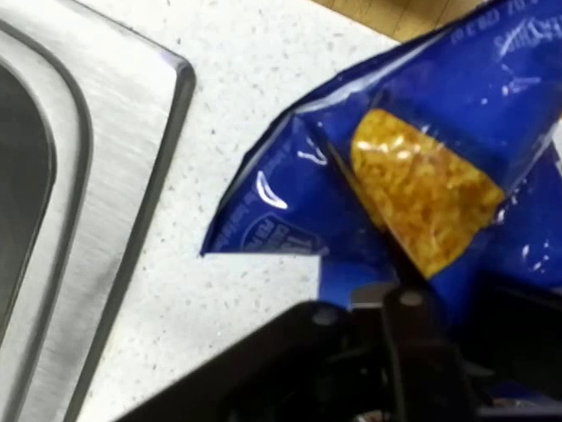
(1) The blue bag near (519, 75) is how far from the camera?
Solution: 12.7 centimetres
(2) Measure the straight-line distance from the blue bag near (519, 75) to the sink near (119, 116).
Solution: 18.6 centimetres
(3) Which of the sink near (119, 116) and point (475, 47) is at the greater distance from the camera?
Solution: the sink near (119, 116)
